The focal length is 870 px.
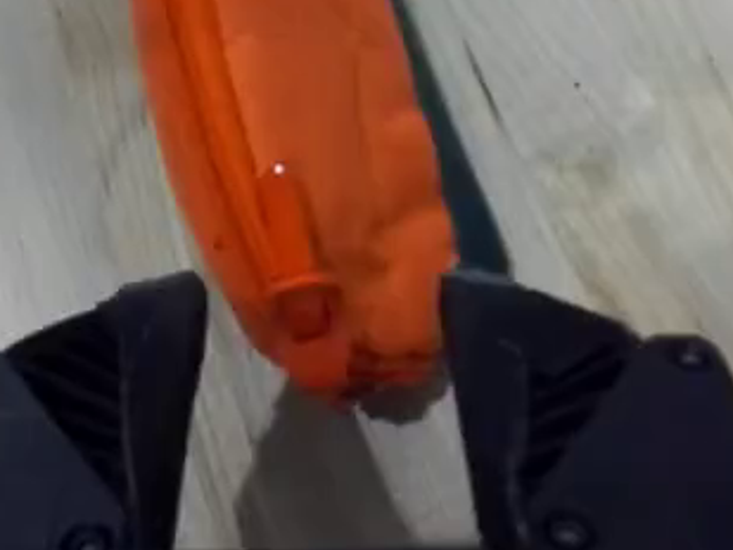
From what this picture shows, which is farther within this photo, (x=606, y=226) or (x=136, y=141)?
(x=136, y=141)

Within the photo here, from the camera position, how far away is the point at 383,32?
0.793ft

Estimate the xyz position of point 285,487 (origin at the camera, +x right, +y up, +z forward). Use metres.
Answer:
(-0.026, -0.067, 0.277)

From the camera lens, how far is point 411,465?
0.887ft

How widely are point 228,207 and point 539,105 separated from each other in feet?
0.412

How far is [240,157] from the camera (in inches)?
7.86

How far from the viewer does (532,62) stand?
28.4 centimetres

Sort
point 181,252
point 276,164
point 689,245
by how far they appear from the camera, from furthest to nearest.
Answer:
point 181,252
point 689,245
point 276,164

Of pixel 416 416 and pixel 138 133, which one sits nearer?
pixel 416 416

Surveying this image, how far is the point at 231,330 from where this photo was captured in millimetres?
289

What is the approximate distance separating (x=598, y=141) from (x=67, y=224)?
18.6cm

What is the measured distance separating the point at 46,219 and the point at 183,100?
0.419 feet

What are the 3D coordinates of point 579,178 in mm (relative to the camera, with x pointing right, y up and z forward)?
(66, 30, 275)

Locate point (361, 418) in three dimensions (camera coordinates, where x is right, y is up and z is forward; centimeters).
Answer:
(-0.2, -4.5, 27.6)

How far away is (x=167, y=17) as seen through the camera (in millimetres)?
210

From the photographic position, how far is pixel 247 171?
199mm

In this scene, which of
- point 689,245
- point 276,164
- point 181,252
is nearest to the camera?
point 276,164

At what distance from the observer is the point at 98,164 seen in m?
0.310

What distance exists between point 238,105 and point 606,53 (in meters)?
0.136

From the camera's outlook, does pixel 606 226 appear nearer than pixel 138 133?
Yes

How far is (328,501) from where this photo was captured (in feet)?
0.897

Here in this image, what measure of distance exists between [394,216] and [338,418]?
8.1 cm

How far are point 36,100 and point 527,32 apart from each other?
0.182 meters
